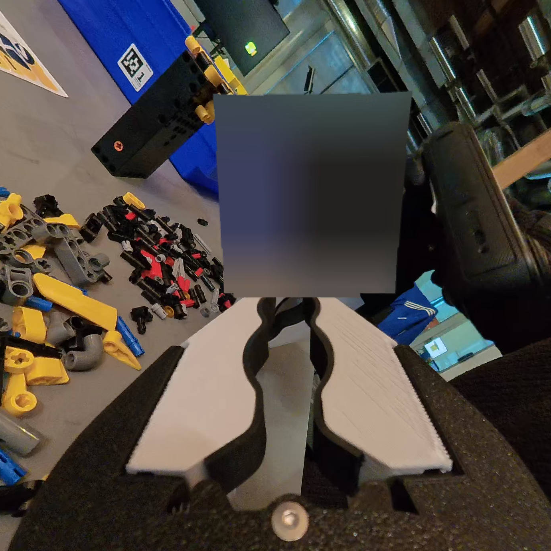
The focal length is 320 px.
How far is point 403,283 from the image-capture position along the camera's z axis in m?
0.199

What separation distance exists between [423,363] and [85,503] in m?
0.083

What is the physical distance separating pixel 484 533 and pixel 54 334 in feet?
0.495

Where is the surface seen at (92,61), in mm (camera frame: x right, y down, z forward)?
(-203, -233, 409)

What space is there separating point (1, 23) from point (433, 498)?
403 millimetres

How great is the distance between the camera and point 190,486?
5.8 centimetres

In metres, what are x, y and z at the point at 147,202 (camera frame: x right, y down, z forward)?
(-0.110, -0.060, 0.298)

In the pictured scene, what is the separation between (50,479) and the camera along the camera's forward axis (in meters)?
0.059

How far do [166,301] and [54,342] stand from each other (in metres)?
0.084

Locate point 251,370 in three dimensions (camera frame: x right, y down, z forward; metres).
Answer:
(-0.007, 0.028, 0.090)

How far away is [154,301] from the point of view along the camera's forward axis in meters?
0.208

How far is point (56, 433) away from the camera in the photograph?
0.375 ft

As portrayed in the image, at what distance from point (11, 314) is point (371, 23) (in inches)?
239.62

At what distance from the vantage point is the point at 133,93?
425mm

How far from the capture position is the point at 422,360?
86mm

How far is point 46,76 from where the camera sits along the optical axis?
290mm

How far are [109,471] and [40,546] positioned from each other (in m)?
0.014

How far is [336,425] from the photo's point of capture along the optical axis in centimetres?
6.7
